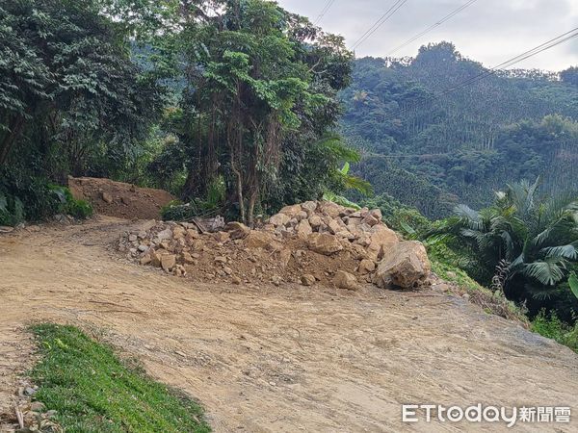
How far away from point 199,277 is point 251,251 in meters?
1.19

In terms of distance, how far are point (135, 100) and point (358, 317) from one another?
7.54m

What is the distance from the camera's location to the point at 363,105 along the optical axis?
187 feet

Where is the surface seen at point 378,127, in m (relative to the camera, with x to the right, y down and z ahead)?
(9.54, -9.54, 54.47)

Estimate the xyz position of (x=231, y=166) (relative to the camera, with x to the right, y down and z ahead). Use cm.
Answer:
(-135, -117, 1202)

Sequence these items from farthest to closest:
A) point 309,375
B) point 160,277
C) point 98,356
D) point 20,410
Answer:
point 160,277, point 309,375, point 98,356, point 20,410

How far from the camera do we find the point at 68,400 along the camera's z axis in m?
3.24

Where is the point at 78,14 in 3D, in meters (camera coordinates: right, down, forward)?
(-4.87, -4.66, 11.77)

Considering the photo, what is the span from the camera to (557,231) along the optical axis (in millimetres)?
12375

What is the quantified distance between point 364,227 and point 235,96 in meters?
4.16

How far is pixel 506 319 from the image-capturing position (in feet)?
28.3

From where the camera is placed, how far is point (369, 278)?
10008mm

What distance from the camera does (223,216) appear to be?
41.0 ft

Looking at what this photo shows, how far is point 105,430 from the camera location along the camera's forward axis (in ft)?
9.82

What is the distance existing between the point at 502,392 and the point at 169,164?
38.7 feet

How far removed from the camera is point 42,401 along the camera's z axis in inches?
126

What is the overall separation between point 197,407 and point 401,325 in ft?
13.9

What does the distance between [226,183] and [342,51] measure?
18.5 feet

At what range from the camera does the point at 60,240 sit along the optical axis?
11.3 m

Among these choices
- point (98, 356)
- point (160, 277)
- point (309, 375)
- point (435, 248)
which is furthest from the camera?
point (435, 248)

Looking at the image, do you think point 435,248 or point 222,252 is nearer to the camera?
point 222,252

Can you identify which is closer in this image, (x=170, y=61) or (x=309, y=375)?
(x=309, y=375)

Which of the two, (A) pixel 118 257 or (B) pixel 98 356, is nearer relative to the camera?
(B) pixel 98 356
